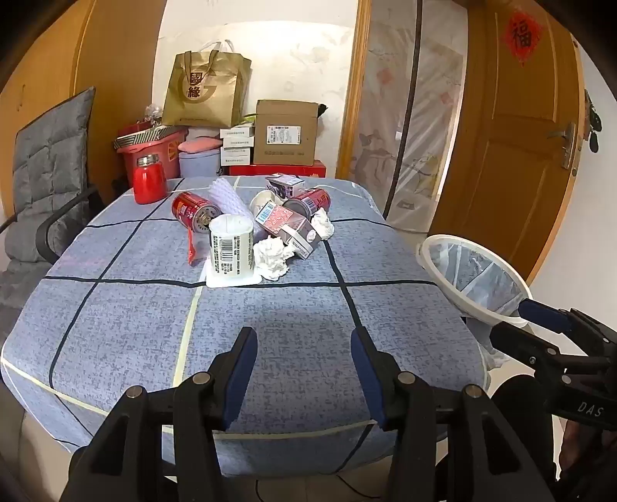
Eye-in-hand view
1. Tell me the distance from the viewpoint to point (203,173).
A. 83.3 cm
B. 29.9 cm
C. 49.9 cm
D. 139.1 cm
A.
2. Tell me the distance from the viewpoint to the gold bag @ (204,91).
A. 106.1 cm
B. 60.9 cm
B.
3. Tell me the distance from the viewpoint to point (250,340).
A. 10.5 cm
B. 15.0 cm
A.
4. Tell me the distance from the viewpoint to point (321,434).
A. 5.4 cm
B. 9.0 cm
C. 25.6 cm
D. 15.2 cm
D.
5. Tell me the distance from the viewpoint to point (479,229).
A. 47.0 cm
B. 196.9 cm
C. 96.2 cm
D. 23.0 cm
C.
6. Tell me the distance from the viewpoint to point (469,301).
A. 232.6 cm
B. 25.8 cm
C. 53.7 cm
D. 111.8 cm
B.
